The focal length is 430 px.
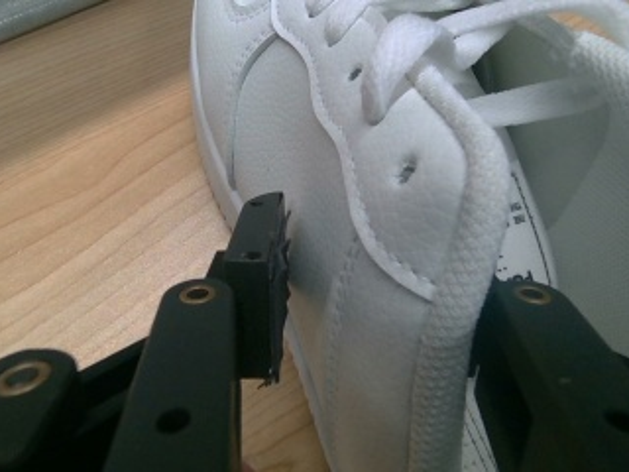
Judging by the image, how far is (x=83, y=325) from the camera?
14.4 centimetres

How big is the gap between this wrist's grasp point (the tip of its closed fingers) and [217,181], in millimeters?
56

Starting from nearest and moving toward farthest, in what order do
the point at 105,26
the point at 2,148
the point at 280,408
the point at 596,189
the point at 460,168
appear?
the point at 460,168 → the point at 596,189 → the point at 280,408 → the point at 2,148 → the point at 105,26

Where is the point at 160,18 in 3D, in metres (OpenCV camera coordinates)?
(-0.070, -0.098, 0.192)

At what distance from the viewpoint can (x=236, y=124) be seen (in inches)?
5.07

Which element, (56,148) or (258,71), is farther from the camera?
(56,148)

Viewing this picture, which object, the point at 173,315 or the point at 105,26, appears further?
the point at 105,26

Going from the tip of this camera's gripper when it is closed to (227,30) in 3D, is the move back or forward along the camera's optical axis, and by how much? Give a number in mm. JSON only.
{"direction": "forward", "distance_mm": 22}

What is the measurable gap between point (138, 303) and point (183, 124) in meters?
0.074

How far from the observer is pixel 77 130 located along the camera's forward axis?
169 mm

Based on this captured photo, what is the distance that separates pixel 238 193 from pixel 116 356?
0.063 m

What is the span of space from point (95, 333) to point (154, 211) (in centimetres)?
4.8

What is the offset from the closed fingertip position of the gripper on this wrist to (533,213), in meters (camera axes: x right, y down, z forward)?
(0.058, -0.002, 0.014)

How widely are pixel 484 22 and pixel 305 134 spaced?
0.043m

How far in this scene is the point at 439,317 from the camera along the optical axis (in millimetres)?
64

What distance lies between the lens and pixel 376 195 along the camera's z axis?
0.246ft

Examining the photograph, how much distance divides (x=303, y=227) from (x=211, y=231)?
0.080 meters

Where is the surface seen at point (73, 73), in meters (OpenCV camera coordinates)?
(-0.101, -0.068, 0.177)

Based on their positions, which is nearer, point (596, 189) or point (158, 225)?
point (596, 189)

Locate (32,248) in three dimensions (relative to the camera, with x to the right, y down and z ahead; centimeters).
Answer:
(-10.1, 0.5, 15.1)

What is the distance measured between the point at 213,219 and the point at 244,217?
76 millimetres

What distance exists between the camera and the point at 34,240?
0.152 m

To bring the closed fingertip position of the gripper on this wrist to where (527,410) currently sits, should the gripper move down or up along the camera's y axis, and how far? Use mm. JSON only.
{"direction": "down", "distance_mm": 31}

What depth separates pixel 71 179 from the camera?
16.1 centimetres

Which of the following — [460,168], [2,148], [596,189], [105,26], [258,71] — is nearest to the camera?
[460,168]

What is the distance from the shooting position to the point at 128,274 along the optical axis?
5.97 inches

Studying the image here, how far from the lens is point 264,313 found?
81 millimetres
